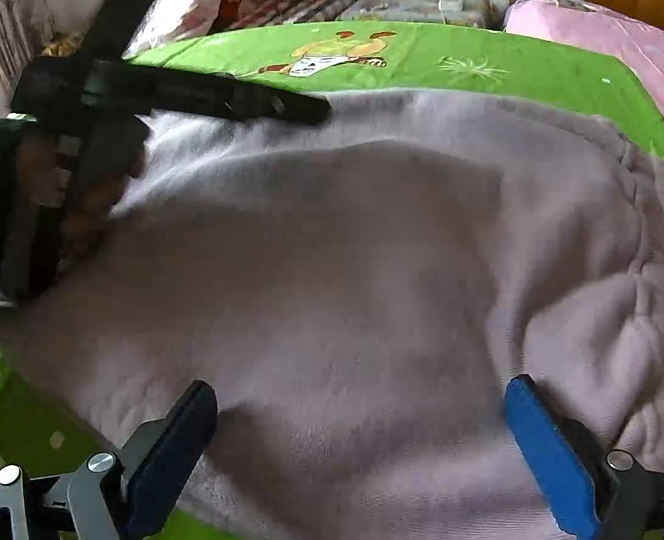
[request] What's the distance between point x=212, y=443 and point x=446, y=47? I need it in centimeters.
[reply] 40.5 centimeters.
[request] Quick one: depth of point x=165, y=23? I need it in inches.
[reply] 39.1 inches.
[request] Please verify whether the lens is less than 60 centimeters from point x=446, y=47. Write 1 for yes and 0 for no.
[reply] 1
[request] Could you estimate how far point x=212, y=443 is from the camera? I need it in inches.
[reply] 4.8 inches.
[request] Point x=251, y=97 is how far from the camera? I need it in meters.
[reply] 0.154 meters.
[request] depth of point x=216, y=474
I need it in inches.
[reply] 4.5 inches.
